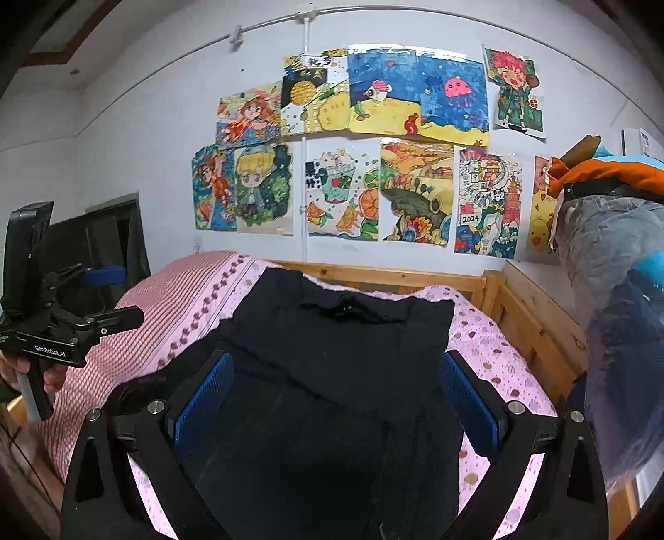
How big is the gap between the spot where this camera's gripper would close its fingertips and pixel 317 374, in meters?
0.268

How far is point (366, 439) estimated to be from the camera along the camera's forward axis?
0.918 ft

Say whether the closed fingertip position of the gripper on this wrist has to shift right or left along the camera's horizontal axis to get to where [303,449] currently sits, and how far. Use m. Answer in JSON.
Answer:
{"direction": "left", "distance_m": 0.037}

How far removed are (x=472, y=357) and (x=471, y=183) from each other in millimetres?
608

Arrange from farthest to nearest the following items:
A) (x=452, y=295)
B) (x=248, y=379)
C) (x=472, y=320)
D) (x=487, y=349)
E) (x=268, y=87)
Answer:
1. (x=268, y=87)
2. (x=452, y=295)
3. (x=472, y=320)
4. (x=487, y=349)
5. (x=248, y=379)

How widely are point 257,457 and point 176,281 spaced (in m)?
0.503

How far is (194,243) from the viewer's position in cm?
109.6

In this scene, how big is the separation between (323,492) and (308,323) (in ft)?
1.115

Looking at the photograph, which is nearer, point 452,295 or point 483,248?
point 452,295

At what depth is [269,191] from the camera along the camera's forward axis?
3.009 feet

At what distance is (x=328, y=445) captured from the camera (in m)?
0.269

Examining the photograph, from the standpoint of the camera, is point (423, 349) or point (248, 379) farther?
point (423, 349)

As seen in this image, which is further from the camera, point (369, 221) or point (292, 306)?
point (369, 221)

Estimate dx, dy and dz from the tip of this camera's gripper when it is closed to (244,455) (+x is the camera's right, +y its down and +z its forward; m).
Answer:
(-0.107, 0.172, 0.114)

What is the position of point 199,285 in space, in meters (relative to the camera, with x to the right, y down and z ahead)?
(-0.337, 0.009, 0.588)

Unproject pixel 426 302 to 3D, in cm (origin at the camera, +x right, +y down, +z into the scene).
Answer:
(22.5, 5.1, 58.9)

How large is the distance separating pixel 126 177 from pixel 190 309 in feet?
4.135

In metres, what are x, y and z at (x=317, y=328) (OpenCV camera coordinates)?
(-0.032, 0.093, 0.501)

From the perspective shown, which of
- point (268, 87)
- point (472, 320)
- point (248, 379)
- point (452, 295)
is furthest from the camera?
point (268, 87)

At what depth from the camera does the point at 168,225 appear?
3.619 ft

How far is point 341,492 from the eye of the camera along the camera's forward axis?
21.0 centimetres

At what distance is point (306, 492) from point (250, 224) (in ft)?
3.119

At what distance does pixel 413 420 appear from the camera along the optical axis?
1.021 ft

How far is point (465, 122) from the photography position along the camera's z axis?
2.177ft

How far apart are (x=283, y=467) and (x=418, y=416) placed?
0.199 m

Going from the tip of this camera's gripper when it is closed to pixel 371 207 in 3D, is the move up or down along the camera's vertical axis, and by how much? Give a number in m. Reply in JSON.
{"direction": "up", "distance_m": 0.291}

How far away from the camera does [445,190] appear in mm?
774
